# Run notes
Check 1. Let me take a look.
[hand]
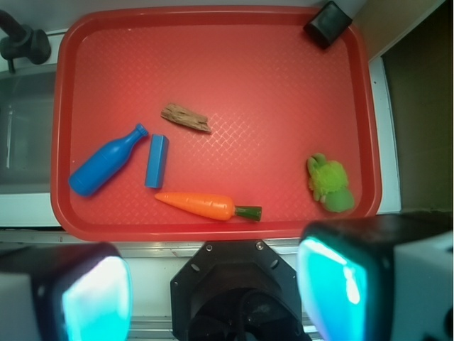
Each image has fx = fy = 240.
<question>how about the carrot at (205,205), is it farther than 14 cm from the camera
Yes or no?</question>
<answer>Yes</answer>
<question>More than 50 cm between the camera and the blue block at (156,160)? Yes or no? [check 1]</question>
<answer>No</answer>
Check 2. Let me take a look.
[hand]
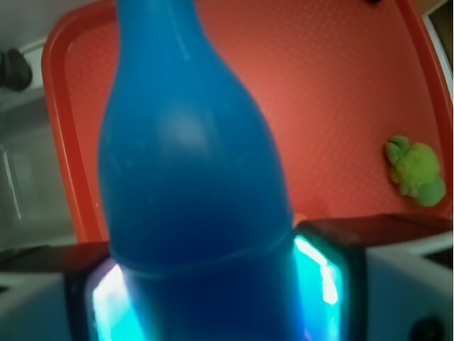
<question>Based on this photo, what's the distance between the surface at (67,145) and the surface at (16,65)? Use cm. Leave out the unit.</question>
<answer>11.6</answer>
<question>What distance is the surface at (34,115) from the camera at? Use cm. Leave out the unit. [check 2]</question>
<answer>25.3</answer>
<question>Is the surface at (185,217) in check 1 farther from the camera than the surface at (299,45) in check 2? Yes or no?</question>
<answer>Yes</answer>
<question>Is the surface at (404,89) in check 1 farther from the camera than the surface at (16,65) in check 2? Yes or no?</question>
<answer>Yes</answer>
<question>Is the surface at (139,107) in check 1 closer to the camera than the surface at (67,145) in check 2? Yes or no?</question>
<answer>No</answer>
